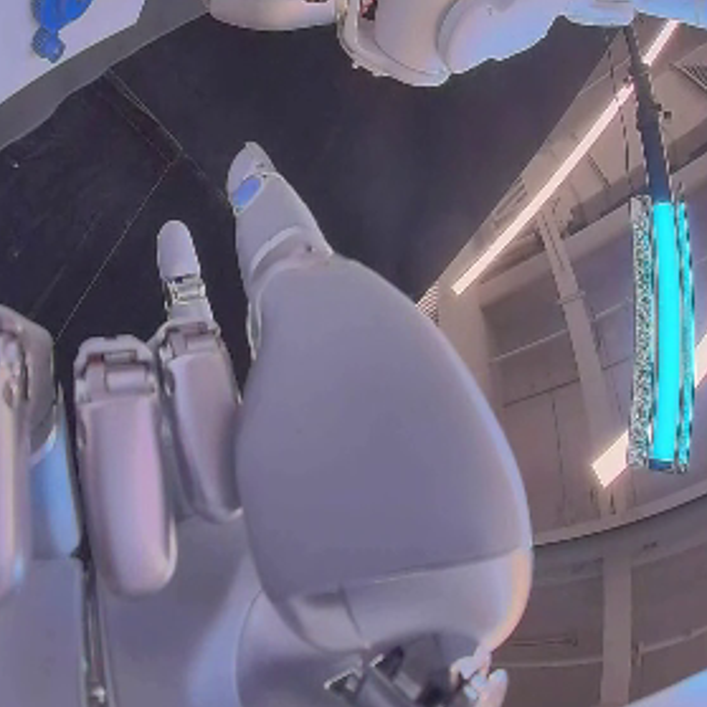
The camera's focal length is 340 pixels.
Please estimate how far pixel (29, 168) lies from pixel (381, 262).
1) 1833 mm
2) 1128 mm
2
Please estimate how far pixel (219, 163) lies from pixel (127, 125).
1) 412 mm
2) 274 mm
2
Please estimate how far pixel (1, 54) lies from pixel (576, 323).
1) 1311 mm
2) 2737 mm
2
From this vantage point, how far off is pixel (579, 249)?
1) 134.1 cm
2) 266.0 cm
2
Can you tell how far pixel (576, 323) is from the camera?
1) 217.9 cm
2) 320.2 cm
1
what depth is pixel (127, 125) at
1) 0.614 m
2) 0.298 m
1
